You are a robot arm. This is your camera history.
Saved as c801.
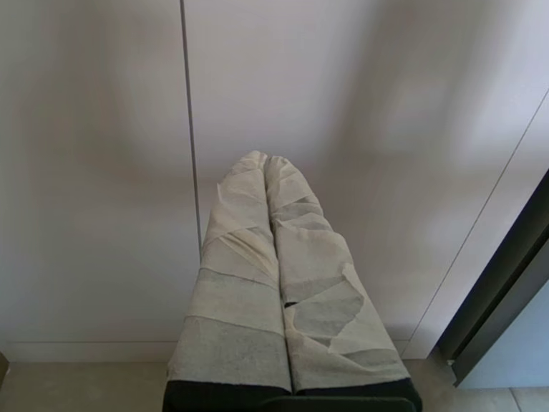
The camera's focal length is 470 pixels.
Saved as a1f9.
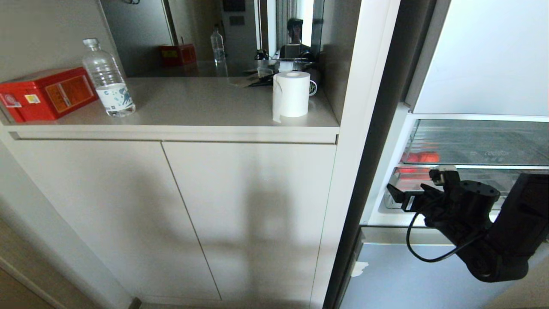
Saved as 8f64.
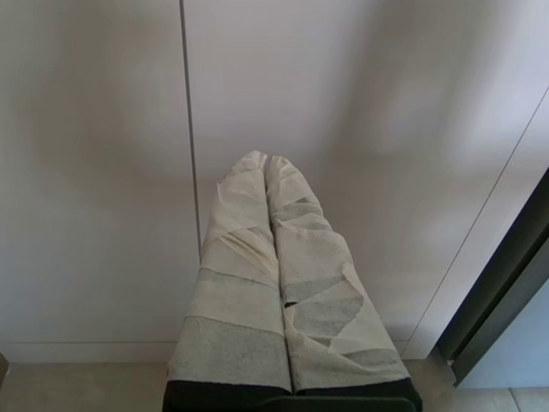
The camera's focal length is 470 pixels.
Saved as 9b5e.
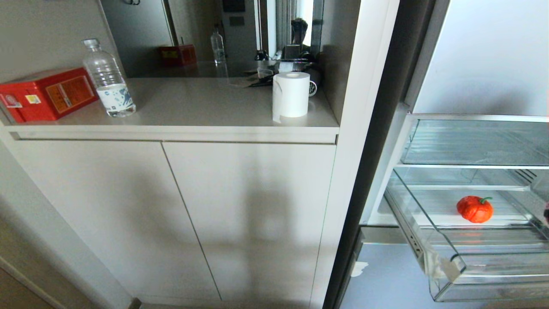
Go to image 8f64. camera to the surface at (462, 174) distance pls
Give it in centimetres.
73.1 cm
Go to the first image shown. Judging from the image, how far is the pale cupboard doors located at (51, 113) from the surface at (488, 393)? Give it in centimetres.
110.7 cm
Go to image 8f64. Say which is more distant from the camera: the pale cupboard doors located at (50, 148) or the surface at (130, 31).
the pale cupboard doors located at (50, 148)
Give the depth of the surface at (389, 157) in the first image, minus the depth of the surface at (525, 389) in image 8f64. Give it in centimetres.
-47.1 cm
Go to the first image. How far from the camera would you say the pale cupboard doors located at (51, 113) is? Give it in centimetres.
56.3 cm
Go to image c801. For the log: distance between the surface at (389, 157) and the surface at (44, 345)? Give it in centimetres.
82.5 cm
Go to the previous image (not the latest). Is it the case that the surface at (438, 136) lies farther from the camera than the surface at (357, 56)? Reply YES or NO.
YES
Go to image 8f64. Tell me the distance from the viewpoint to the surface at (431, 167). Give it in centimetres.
71.4 cm
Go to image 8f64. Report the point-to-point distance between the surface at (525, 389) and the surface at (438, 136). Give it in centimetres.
79.4 cm
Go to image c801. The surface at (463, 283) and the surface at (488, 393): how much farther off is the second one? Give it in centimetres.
19.3 cm
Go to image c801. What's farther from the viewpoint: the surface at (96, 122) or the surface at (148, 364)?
the surface at (148, 364)
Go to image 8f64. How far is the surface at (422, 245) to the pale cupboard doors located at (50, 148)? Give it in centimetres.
62.7 cm
